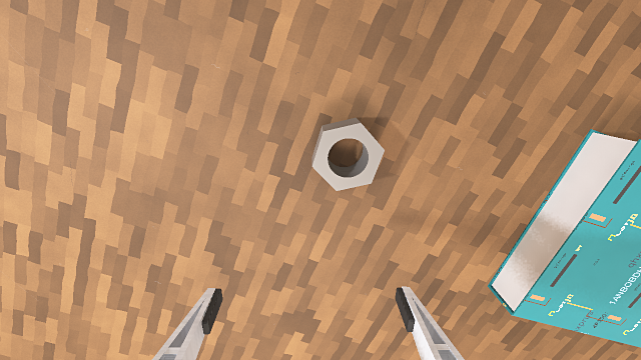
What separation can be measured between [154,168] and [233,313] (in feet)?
0.439

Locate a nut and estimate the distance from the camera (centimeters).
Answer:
(354, 171), 18.1 centimeters

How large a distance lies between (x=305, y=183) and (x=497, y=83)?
0.449 feet

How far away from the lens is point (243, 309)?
0.770 feet

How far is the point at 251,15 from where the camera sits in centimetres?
15.9

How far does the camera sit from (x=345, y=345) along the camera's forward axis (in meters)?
0.253

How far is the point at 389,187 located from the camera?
199 mm

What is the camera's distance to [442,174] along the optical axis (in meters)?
0.196

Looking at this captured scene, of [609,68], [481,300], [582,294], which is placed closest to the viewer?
[609,68]

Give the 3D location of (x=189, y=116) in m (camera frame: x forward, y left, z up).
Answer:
(0.178, 0.082, 0.040)

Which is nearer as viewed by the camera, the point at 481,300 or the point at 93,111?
the point at 93,111

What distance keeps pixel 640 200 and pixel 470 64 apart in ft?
0.438

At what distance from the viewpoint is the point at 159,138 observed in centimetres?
18.2

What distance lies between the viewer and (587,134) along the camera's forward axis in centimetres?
18.9

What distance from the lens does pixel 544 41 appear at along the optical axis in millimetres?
168

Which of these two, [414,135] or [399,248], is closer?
[414,135]

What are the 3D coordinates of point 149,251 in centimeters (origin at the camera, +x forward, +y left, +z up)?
(21.2, 12.8, -5.4)

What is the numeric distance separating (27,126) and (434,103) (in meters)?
0.256
